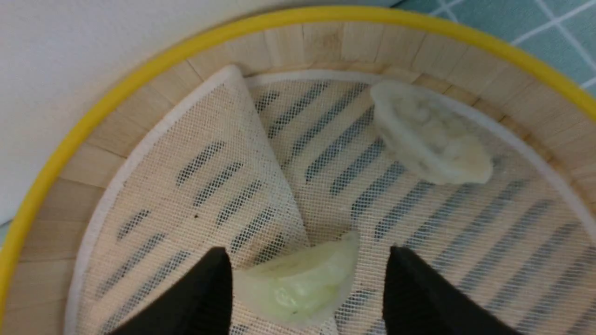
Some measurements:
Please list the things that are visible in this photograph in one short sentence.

The photograph shows dumplings, a round basket with a pale patterned liner, and two dark gripper fingers.

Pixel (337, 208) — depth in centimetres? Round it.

19

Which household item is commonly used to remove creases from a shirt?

A clothes iron

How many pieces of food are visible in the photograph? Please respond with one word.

Two

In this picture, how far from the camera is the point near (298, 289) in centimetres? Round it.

16

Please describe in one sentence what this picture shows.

Dark gripper fingers are positioned at a pale green dumpling inside a round, lined basket, while another pale dumpling lies further away.

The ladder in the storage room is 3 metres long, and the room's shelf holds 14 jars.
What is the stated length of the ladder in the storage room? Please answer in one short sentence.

The ladder is 3 metres long.

